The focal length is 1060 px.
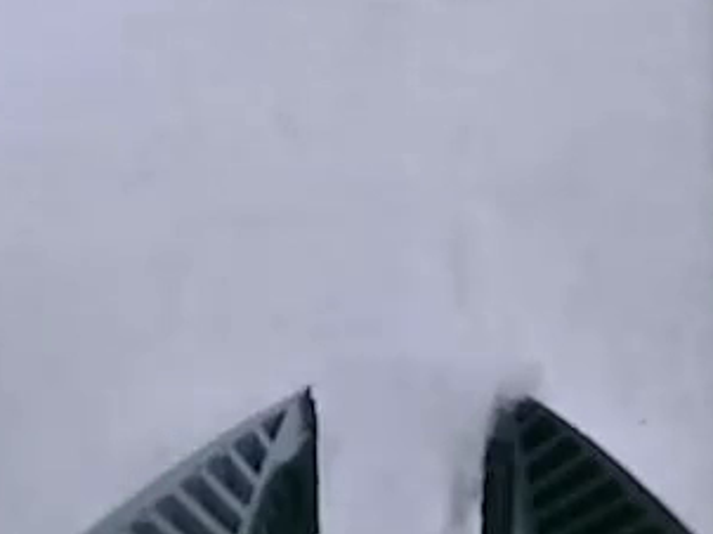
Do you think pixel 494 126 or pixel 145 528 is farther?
pixel 494 126

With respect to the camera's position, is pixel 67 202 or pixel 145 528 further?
pixel 67 202

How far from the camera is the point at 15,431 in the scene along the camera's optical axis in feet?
0.48

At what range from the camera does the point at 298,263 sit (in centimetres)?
13.8

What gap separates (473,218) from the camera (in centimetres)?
13.5

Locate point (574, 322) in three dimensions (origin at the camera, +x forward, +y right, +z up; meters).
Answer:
(0.139, 0.029, -0.007)

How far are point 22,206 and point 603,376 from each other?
7.9 centimetres

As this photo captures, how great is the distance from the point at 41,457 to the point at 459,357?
5.9 cm

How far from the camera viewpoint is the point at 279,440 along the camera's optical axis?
0.403 feet

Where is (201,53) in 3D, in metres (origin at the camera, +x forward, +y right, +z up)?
(0.130, -0.019, 0.026)

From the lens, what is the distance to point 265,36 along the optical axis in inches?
5.08

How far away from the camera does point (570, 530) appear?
10.7 cm

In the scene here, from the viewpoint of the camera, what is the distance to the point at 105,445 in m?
0.15

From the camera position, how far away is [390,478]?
147 mm

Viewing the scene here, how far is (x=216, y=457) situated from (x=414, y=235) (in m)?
0.04

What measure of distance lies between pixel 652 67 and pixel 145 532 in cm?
7.9

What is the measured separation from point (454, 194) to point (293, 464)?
3.9cm

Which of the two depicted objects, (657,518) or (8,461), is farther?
(8,461)

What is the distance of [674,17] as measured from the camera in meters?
0.13

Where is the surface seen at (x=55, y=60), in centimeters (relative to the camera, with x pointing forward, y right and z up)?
(13.1, -3.7, 2.5)

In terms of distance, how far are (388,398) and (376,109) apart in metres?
0.04
